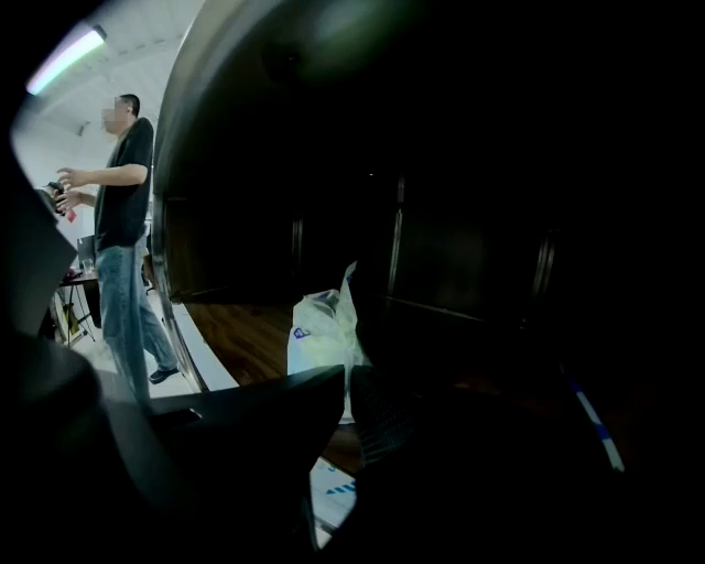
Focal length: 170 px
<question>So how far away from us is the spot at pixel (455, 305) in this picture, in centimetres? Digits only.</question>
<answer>32.5</answer>
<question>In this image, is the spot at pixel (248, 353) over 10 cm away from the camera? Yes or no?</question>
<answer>yes</answer>
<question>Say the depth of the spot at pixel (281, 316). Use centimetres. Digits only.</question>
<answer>27.3</answer>
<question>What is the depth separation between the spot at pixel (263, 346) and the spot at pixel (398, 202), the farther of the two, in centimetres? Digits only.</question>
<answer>17.3</answer>
